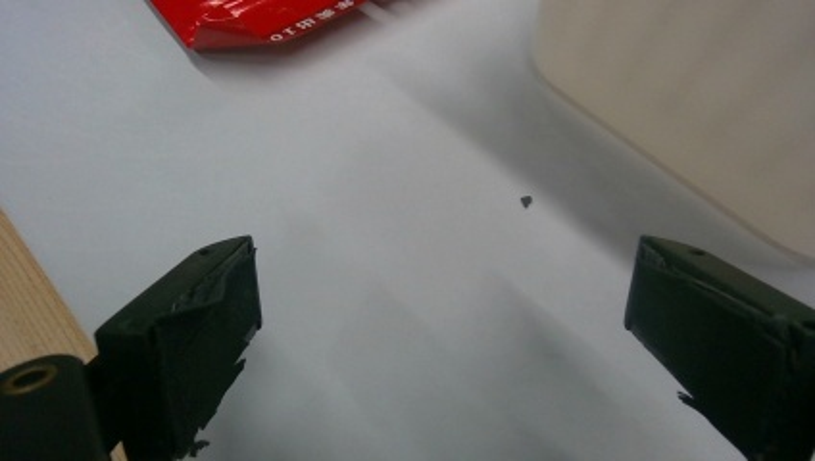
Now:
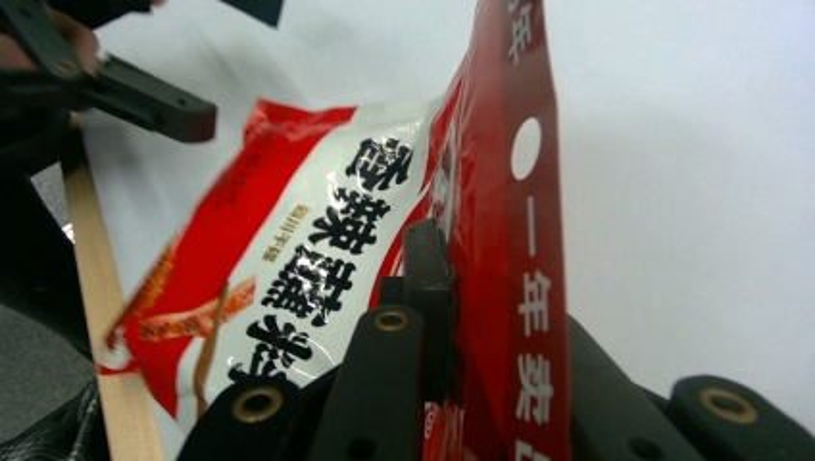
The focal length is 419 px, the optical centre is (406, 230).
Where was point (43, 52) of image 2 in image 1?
moved
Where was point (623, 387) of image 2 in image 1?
on the gripper
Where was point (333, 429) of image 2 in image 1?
on the gripper
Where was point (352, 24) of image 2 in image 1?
out of view
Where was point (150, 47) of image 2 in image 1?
out of view
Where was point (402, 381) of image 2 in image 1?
on the gripper
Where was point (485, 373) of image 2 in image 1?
on the gripper
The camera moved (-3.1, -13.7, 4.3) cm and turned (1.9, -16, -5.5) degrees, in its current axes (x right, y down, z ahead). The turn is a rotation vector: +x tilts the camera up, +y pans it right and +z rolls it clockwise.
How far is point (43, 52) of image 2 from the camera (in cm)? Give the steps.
Match in image 1: it moved, so can't triangulate
Depth ≈ 14.0 cm
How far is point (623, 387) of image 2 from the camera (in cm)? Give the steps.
Match in image 1: it moves with the camera, so can't triangulate
Depth ≈ 5.8 cm
